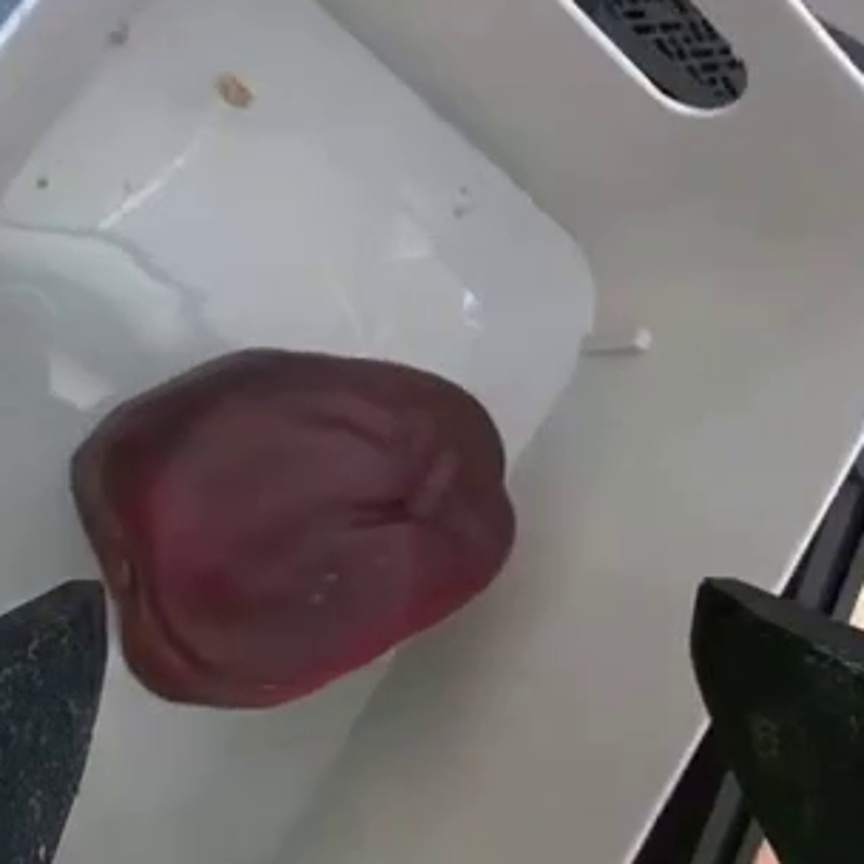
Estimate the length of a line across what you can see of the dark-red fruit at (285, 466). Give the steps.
Real size ≈ 5.3 cm
Endpoints: (249, 352), (352, 671)
Size in the image = √((352 − 249)² + (671 − 352)²) = 335 px
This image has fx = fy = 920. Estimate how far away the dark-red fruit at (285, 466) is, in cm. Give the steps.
Depth = focal length × real size ÷ size in the image = 920 × 5.3 ÷ 335 = 14.6 cm
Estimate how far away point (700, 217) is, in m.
0.17
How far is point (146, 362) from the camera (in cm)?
17.9
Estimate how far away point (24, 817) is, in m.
0.08
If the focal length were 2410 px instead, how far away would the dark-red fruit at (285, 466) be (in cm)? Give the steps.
Depth = focal length × real size ÷ size in the image = 2410 × 5.3 ÷ 335 = 38.1 cm
